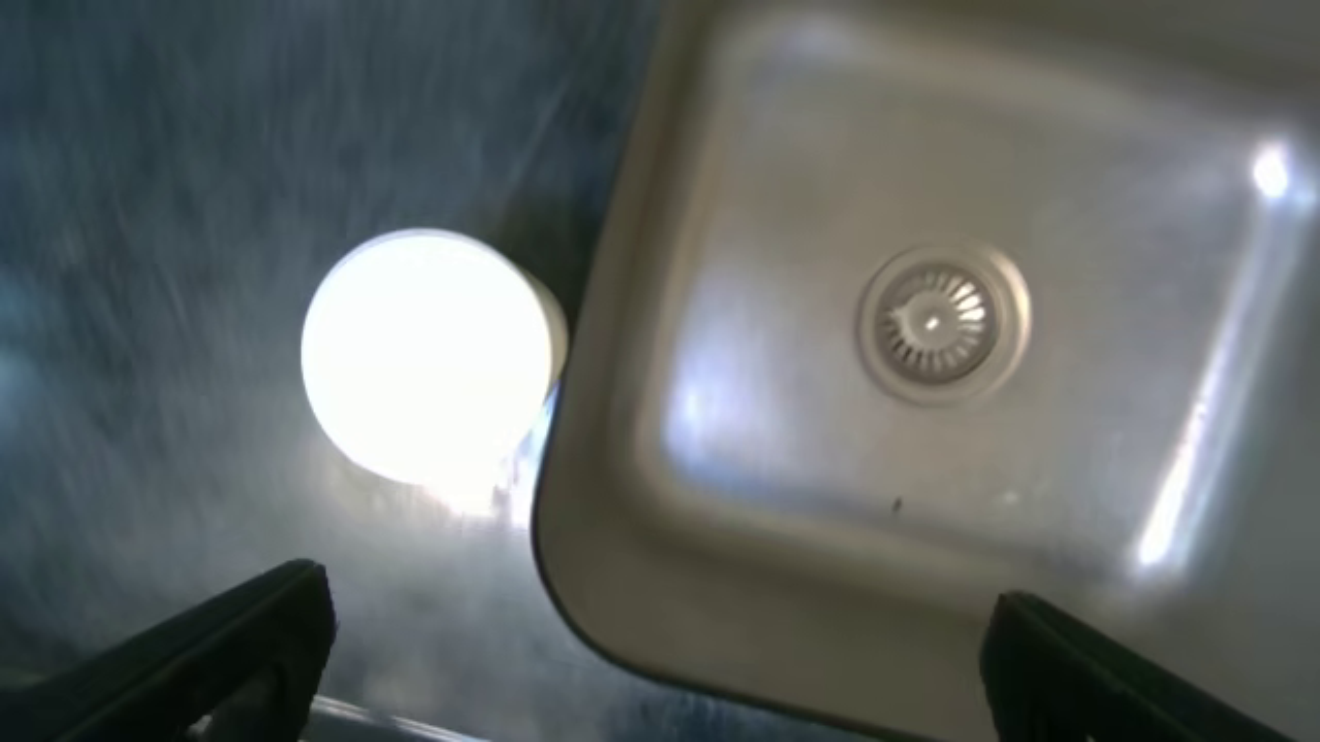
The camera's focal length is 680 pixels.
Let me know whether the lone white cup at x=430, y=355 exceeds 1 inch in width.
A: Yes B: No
A
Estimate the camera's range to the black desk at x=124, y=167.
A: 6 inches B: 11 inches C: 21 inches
B
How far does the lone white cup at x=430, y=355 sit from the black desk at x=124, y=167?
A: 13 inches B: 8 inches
B
